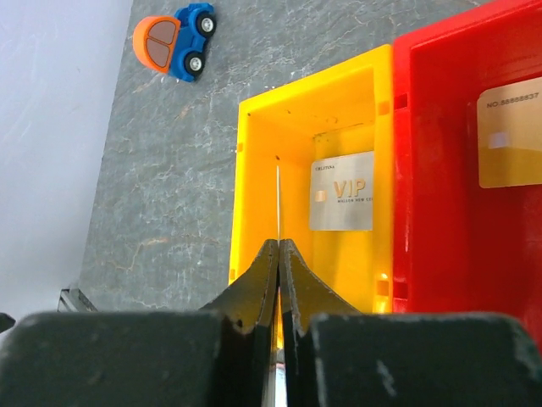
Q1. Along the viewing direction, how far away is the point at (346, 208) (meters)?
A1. 0.263

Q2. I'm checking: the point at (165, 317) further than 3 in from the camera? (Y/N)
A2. N

